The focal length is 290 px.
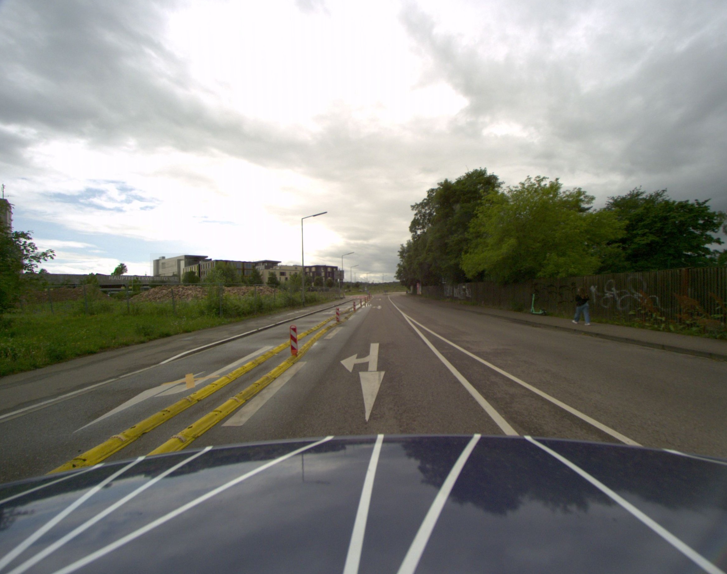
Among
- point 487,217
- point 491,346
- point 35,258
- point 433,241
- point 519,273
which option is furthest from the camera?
point 433,241

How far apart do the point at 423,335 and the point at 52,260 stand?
14.8 meters

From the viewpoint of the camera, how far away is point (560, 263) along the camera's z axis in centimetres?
1345

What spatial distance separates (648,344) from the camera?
7537 mm

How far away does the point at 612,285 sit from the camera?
1110cm

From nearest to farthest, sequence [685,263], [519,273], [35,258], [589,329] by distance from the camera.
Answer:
1. [589,329]
2. [35,258]
3. [519,273]
4. [685,263]

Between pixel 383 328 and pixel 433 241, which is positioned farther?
pixel 433 241

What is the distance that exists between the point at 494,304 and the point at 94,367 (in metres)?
21.7

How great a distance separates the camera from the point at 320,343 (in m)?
9.28

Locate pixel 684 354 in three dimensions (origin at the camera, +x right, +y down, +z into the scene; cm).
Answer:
(789, 164, 647)

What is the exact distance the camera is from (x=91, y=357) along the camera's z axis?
7.64 meters

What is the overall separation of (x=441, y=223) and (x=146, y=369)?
29.1 metres

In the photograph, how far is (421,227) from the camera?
36.3m

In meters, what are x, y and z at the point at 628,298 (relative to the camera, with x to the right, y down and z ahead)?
(10.27, 0.45, 10.39)

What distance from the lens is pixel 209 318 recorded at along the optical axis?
46.4 feet

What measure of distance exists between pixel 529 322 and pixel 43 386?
15.5 meters

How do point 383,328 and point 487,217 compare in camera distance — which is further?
point 487,217

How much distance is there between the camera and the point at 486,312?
1855 cm

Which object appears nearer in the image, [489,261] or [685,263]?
[489,261]

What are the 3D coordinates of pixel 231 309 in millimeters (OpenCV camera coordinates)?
(-6980, 1194, 15774)

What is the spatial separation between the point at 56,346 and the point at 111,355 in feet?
3.93

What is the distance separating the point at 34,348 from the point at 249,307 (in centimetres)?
1053

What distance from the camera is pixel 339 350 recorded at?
8037 millimetres
